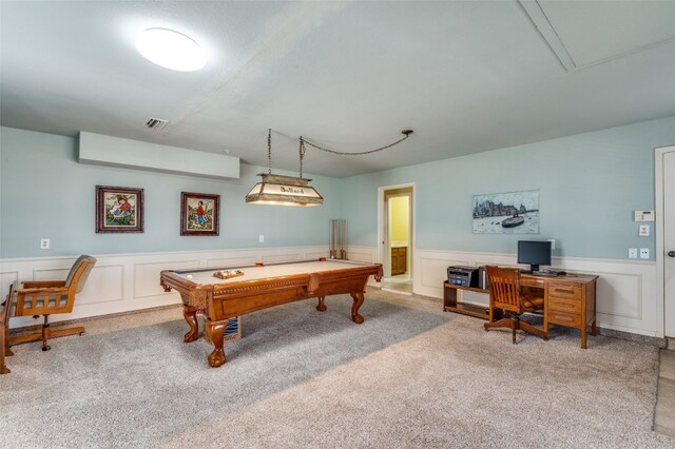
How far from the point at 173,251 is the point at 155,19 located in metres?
3.80

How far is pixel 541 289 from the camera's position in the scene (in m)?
4.00

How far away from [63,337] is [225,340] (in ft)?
6.05

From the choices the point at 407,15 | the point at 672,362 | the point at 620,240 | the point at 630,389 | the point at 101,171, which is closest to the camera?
the point at 407,15

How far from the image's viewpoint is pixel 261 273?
352 cm

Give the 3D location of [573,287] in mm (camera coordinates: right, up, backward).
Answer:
(2463, -656, -3254)

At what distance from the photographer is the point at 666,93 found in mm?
2725

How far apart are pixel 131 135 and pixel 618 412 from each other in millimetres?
5447

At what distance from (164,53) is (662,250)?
4.95 metres

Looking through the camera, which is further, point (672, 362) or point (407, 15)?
point (672, 362)

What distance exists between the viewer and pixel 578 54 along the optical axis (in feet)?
6.94

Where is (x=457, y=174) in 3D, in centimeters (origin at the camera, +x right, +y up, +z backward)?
(194, 81, -505)

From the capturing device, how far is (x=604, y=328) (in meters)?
3.65

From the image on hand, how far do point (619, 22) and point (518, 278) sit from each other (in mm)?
2435

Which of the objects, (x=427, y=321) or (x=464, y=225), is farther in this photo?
(x=464, y=225)

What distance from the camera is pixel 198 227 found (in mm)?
5109

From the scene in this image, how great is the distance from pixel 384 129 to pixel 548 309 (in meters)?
2.72

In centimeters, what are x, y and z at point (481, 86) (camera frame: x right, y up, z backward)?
(121, 115, -261)

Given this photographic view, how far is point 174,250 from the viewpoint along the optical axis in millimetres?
4871

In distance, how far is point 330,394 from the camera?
7.55 feet

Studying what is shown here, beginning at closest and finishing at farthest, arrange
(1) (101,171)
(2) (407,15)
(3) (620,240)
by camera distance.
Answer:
(2) (407,15) < (3) (620,240) < (1) (101,171)

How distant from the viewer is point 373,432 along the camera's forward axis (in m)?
1.88

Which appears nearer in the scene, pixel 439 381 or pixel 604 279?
pixel 439 381
